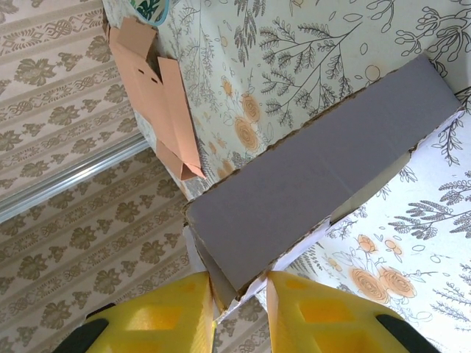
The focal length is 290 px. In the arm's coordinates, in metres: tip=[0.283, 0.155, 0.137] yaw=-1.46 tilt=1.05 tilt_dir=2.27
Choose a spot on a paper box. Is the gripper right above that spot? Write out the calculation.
Paper box: pixel (156, 95)
Going straight down, the gripper lands at: (455, 125)
Error right in the image: about -0.353 m
Error up in the image: about -0.191 m (measured in the arm's xy plane; from this camera angle, the point appears above the landing spot)
Image right, in the arm's axes = (cos(yaw), sin(yaw)) = (cos(-1.46), sin(-1.46)) = (0.111, -0.994)
Image up, in the arm's axes = (-sin(yaw), cos(yaw)) = (0.994, 0.111)
Move = error right * image right + error up * image up = -0.353 * (0.111, -0.994) + (-0.191) * (0.994, 0.111) = (-0.229, 0.330) m
Goal = tip + move = (0.283, 0.155) + (-0.229, 0.330) = (0.054, 0.485) m
Length of the move = sqrt((-0.229)^2 + 0.330^2) = 0.402 m
Lined up (within 0.02 m)? 0.402 >= 0.02, so no
